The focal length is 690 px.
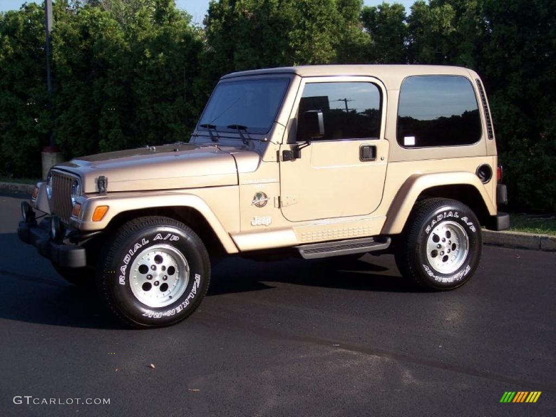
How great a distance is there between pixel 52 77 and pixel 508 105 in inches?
457

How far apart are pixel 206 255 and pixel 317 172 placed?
4.06 feet

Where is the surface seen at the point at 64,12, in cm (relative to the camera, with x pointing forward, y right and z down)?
(1750, -544, -500)

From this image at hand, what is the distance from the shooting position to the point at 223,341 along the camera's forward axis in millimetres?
5312

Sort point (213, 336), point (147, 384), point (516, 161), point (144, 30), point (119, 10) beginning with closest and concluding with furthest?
point (147, 384)
point (213, 336)
point (516, 161)
point (144, 30)
point (119, 10)

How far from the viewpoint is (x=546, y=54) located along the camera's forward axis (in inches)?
388

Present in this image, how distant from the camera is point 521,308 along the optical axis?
20.0 feet

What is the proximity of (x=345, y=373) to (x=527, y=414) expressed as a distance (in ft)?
3.87

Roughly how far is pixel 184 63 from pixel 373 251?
856 centimetres

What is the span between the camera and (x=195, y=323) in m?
5.76

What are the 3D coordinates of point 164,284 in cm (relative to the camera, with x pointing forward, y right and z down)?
(561, -93, 62)

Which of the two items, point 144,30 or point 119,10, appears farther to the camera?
point 119,10

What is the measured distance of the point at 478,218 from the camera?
23.5 feet

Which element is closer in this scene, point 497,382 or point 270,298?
point 497,382

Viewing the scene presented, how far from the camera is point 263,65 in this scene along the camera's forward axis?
12789mm

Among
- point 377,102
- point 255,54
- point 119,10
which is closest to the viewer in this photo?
point 377,102

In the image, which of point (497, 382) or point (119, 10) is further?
point (119, 10)

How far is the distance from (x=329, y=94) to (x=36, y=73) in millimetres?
13286

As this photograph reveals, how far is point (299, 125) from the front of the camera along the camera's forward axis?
19.8 ft

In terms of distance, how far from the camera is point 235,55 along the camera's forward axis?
1289cm

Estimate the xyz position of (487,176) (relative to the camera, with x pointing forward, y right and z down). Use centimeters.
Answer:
(690, 211, -32)

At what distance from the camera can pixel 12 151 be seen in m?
17.5

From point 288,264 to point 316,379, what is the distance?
344 centimetres
